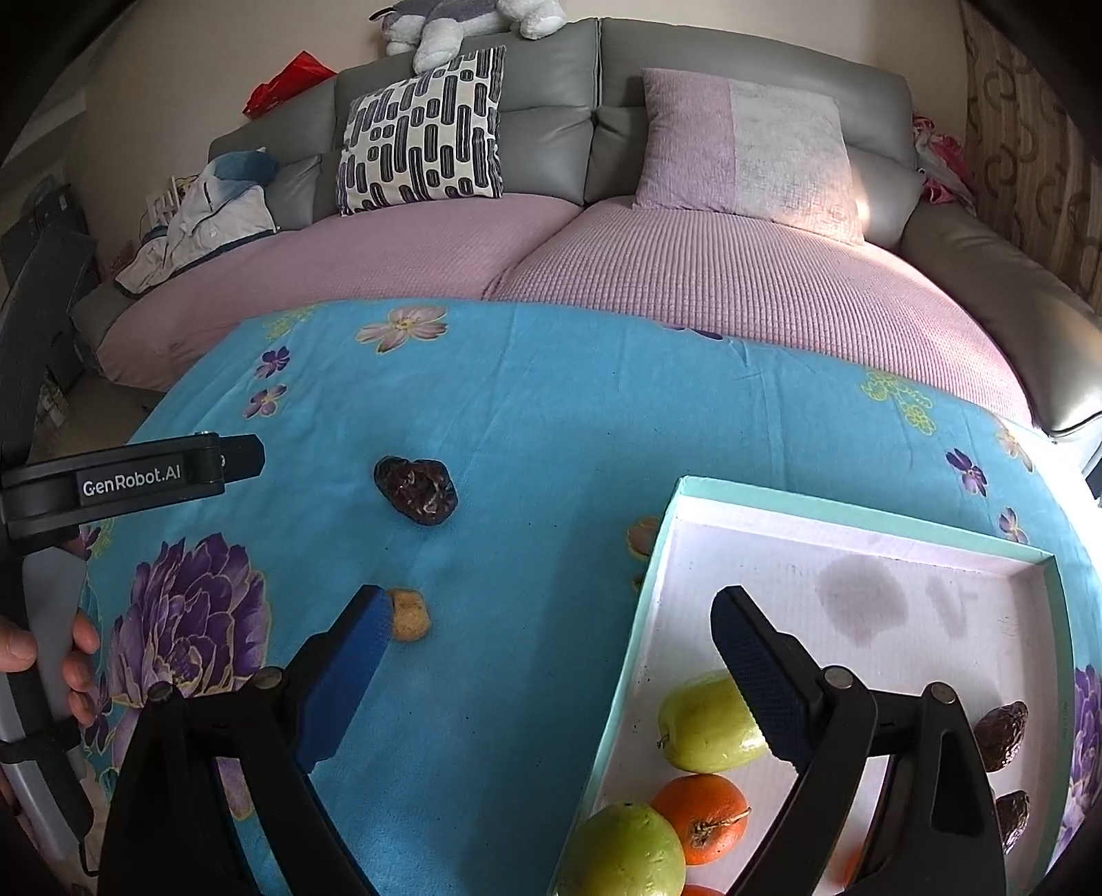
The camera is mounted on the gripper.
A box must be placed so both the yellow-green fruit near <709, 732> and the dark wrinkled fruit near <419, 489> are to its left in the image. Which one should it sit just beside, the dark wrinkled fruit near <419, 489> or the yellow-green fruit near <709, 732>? The yellow-green fruit.
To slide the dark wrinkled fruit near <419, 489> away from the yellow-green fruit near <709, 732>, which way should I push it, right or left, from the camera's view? Left.
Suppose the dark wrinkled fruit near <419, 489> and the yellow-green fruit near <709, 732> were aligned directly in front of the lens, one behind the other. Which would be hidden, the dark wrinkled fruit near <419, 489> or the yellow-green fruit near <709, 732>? The dark wrinkled fruit.
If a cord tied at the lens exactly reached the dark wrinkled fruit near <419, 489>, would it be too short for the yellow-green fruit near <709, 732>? No.
